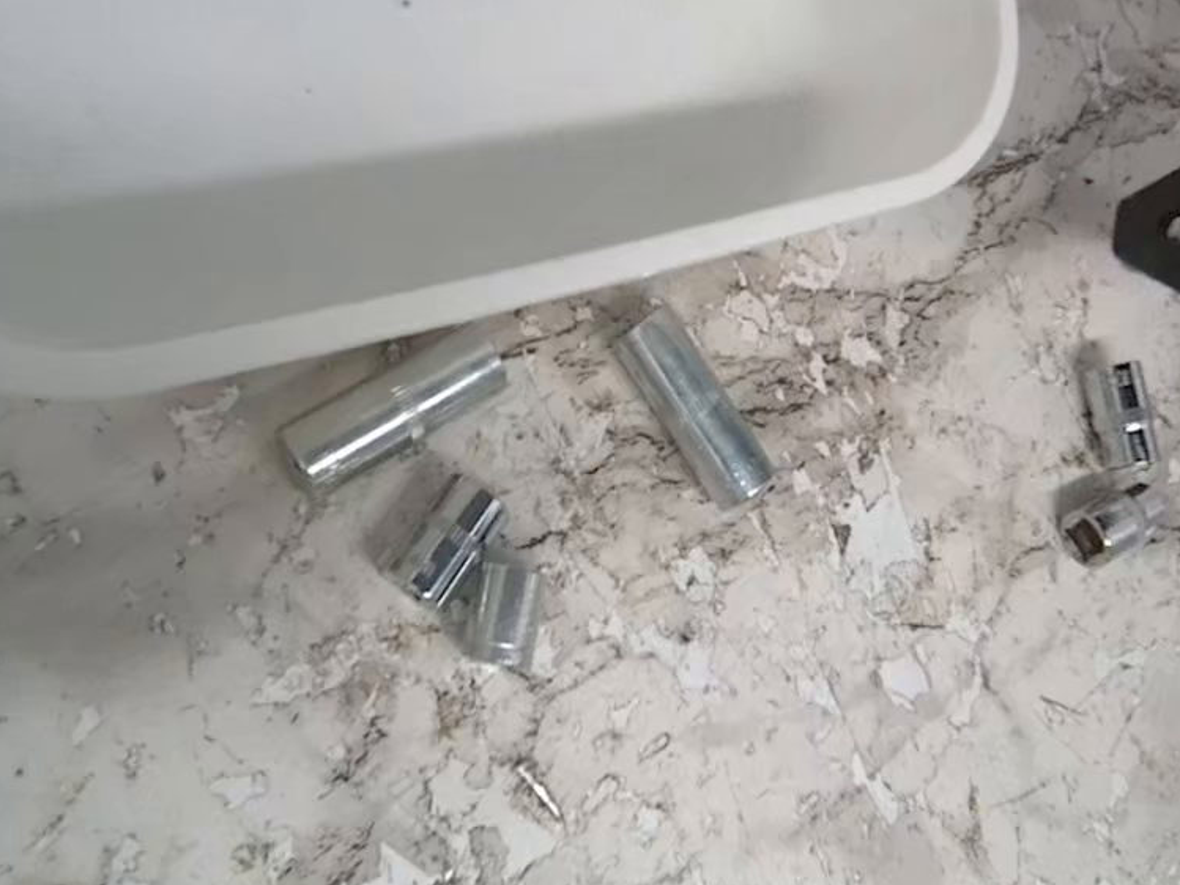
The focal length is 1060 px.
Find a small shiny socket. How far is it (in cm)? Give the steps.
Position in the image: (681, 389)
Edges: (637, 323), (753, 499)
Apparent span = √((753 − 637)² + (499 − 323)²) = 211 px
True span ≈ 4.9 cm
Distance from the camera = focal length × true span / apparent span = 1060 × 4.9 / 211 = 24.6 cm
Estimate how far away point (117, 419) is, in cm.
21.3
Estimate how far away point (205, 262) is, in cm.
22.3
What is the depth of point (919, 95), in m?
0.261
